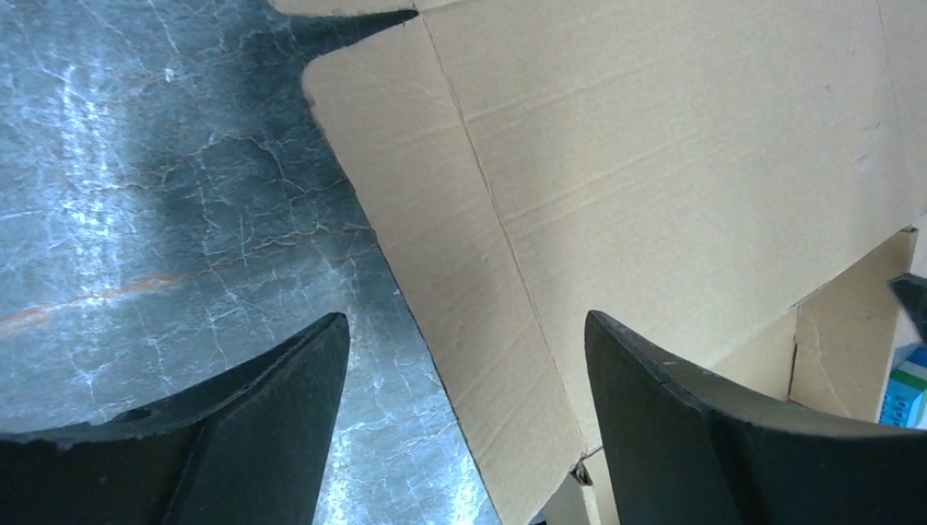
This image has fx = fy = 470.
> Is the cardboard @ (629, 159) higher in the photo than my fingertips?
yes
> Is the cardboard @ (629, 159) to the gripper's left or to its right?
right
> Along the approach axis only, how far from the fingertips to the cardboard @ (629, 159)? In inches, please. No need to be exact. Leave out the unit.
2
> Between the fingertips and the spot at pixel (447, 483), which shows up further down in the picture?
the spot at pixel (447, 483)
